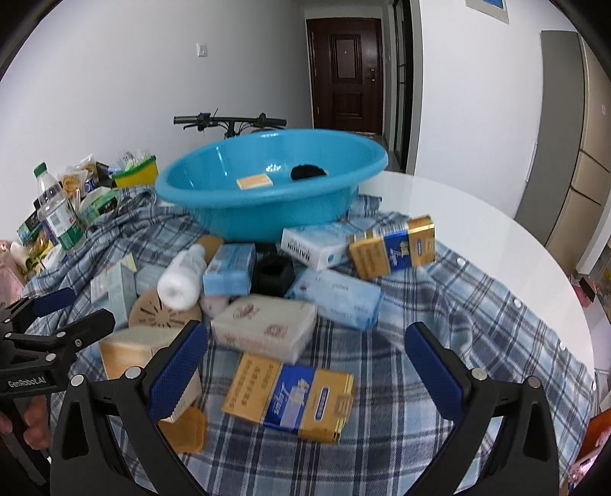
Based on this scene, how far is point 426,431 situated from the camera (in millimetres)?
117

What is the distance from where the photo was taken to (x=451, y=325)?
7.28 inches

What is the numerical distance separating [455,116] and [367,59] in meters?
2.809

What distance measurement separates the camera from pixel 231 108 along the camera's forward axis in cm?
137.6

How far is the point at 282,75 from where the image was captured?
2095 mm

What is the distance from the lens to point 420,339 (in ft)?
0.281

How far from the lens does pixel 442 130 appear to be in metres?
1.137

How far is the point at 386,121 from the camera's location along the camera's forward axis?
3.023 metres

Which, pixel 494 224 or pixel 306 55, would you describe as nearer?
pixel 494 224

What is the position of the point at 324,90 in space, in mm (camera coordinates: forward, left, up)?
(3261, -335, 2784)

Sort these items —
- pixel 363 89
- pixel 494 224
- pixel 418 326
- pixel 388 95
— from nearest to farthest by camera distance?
pixel 418 326
pixel 494 224
pixel 388 95
pixel 363 89

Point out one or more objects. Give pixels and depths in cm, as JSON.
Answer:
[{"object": "white bottle", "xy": [181, 282], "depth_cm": 17.6}, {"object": "blue plaid shirt", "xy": [439, 313], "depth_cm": 18.4}, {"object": "blue plastic basin", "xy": [267, 214], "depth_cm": 23.9}, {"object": "beige soap-like packet", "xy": [264, 332], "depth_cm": 16.4}]

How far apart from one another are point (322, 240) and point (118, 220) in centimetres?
35.4

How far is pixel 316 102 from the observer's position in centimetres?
343.8

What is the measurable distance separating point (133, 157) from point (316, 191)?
565mm

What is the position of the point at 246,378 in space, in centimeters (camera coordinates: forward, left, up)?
(15.3, 4.2, -9.1)

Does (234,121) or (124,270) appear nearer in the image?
(124,270)

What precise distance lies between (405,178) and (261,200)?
1.265 ft
